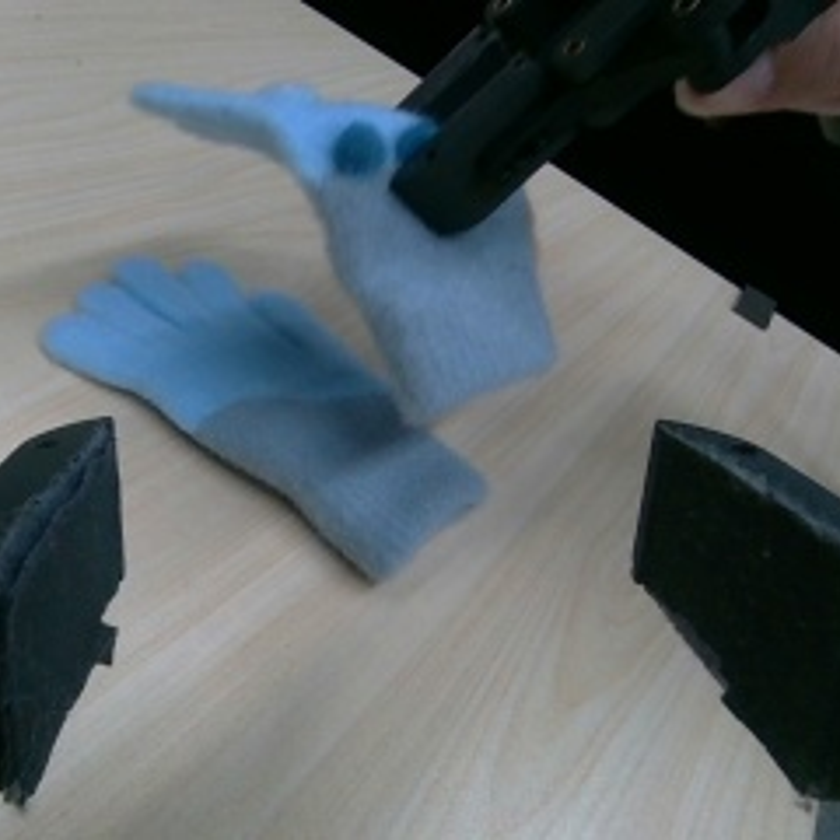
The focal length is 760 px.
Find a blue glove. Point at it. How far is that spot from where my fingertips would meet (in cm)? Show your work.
Where the fingertips would meet: at (380, 470), depth: about 11.4 cm
Blue glove: at (225, 355), depth: about 23.1 cm
Ahead = object depth - fingertip depth = 23.1 - 11.4 = 11.7 cm
Right of the fingertips: about -3.7 cm
Down from the fingertips: about -2.7 cm
Distance = sqrt(ahead^2 + right^2 + down^2) = sqrt(11.7^2 + (-3.7)^2 + (-2.7)^2) = 12.6 cm
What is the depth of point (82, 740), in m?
0.15
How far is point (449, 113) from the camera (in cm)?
18.3
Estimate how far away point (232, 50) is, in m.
0.43
